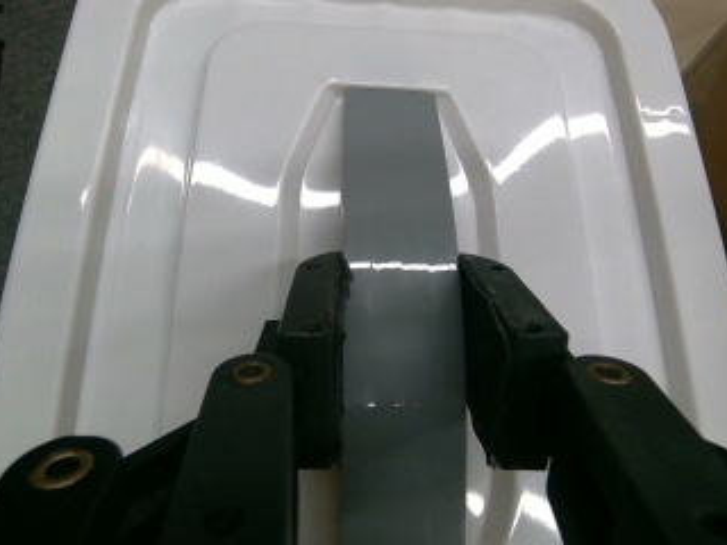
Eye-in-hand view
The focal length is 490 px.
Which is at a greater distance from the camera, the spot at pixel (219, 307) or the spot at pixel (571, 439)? spot at pixel (219, 307)
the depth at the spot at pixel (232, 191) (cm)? 11.3
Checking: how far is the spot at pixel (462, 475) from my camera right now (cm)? 8.5
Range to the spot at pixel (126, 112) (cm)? 11.8
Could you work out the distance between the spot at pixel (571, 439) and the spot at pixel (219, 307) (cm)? 7.1
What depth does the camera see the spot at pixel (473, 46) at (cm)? 13.4
